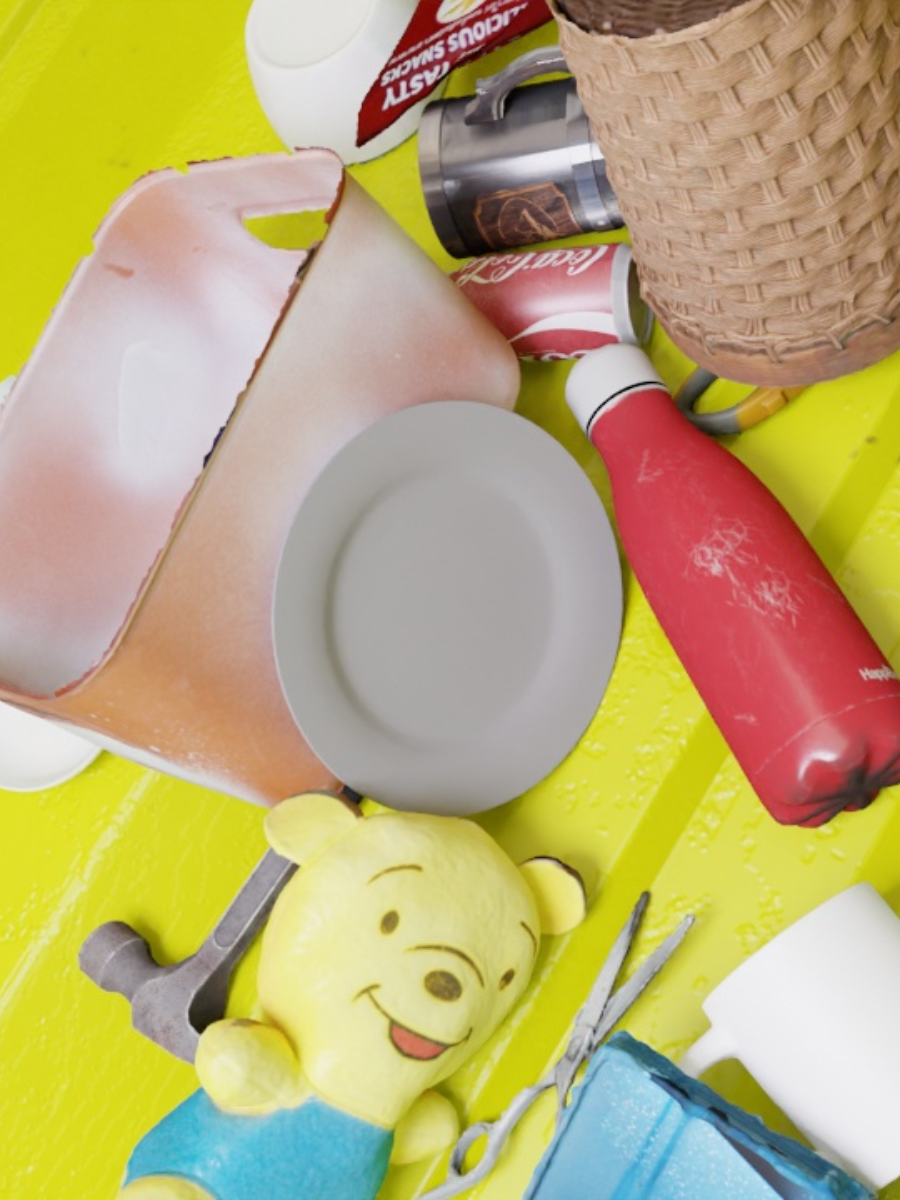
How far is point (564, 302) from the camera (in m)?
0.725
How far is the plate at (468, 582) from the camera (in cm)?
65.9
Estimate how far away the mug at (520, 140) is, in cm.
75.1
